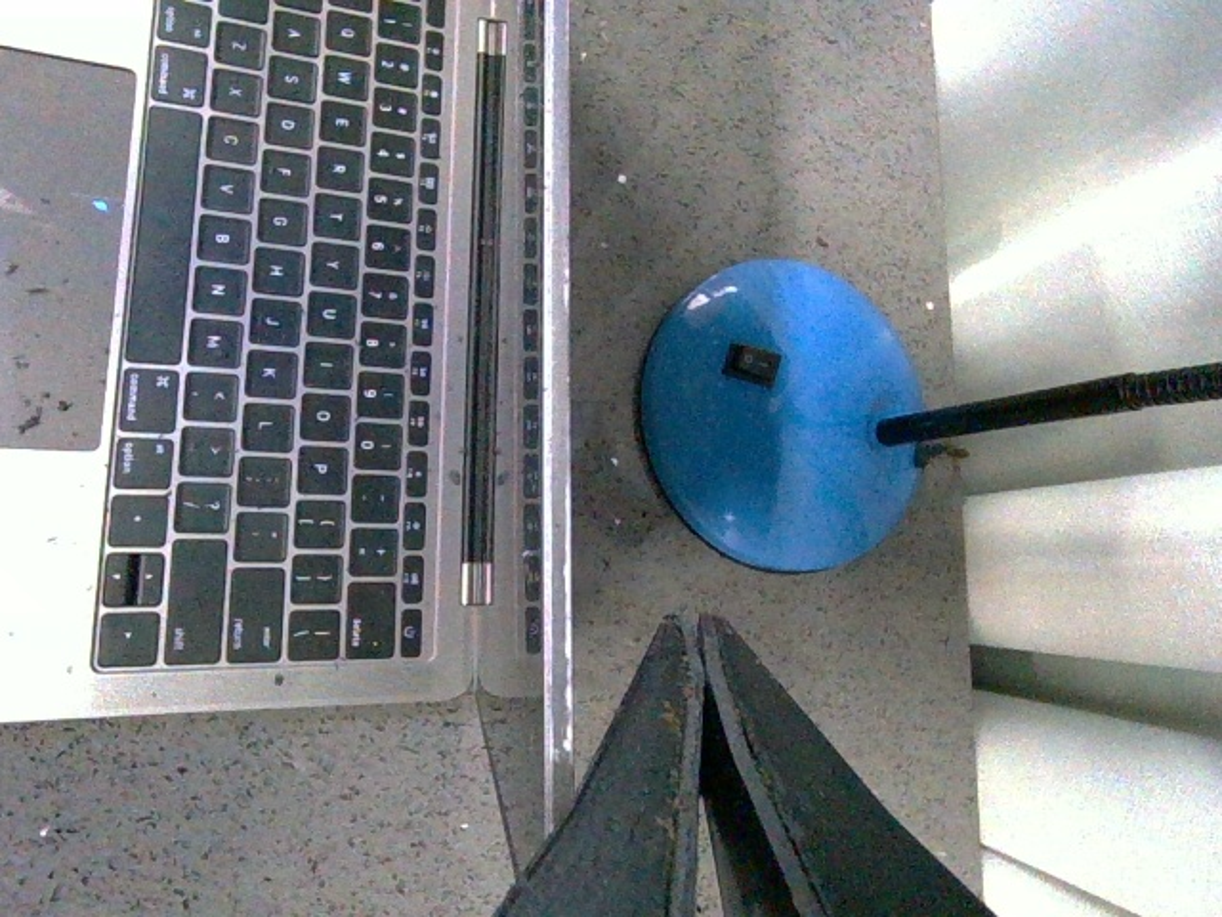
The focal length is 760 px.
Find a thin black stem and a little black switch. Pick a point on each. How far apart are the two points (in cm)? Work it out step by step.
Thin black stem: pixel (1053, 407), depth ≈ 24.5 cm
Little black switch: pixel (760, 360), depth ≈ 30.3 cm
Difference across the image ≈ 8.7 cm
Depth difference = 30.3 − 24.5 = 5.8 cm
Distance = √(difference across the image² + depth difference²) = √(8.7² + 5.8²) = 10.5 cm
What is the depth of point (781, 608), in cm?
33.1
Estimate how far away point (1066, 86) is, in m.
0.368
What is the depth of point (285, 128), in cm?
28.0
